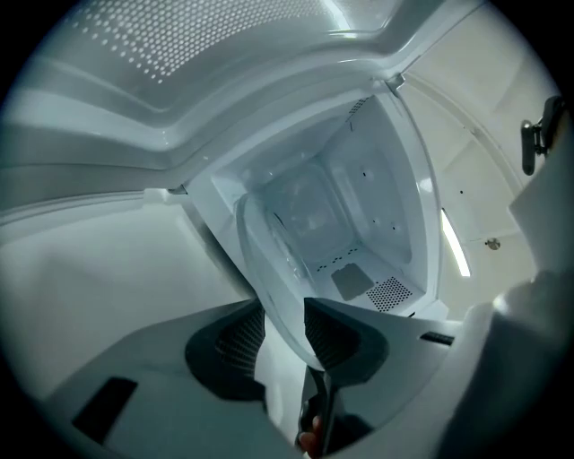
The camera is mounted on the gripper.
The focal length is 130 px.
Distance of point (341, 186) from camera < 5.2 in? (yes/no)
no
At what distance from the camera does point (205, 272) appear? Give it in inches.
4.1
I'd like to know the distance between point (184, 213) and point (208, 284). Give it in inches.
2.8
distance from camera to point (216, 142)? Give it in inches.
2.6
closer one? point (409, 219) / point (184, 213)
point (184, 213)
